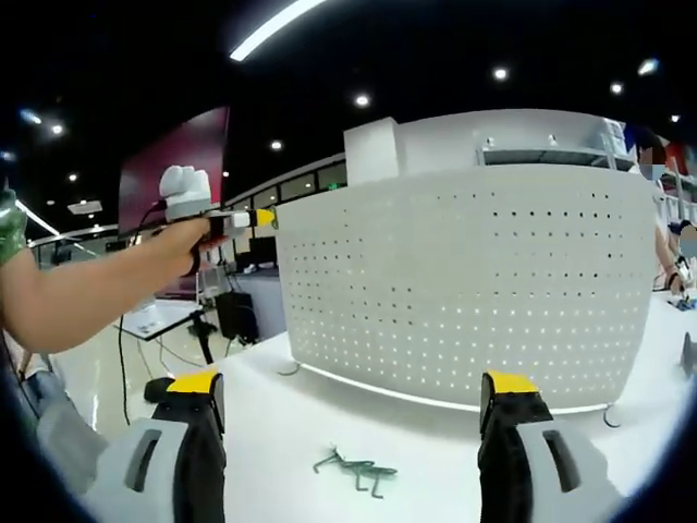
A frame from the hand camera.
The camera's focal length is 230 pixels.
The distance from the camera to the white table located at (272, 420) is 31.6 centimetres.
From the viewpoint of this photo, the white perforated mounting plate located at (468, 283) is 27.9 centimetres away.
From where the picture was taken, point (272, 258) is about 292.3 centimetres away.
